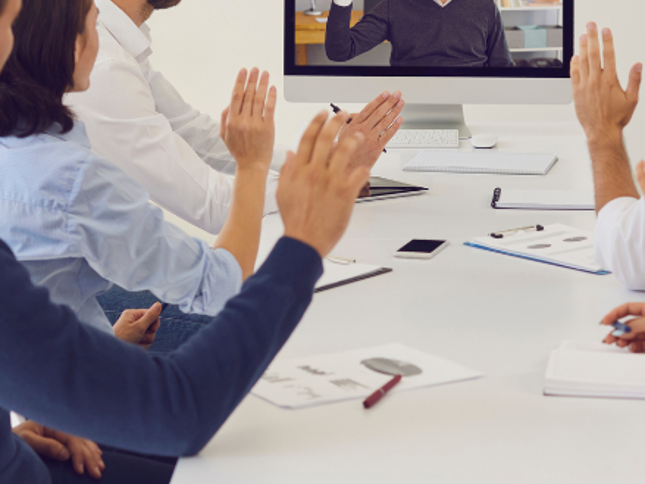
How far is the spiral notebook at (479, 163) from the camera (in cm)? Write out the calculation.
Opposite edges: (409, 159), (554, 163)
Real size: about 34.3 cm
Size in pixels = sqrt((554 - 409)^2 + (163 - 159)^2) = 145 px
Focal length: about 1110 px
Distance from the camera = focal length * real size / size in pixels = 1110 * 34.3 / 145 = 262.6 cm
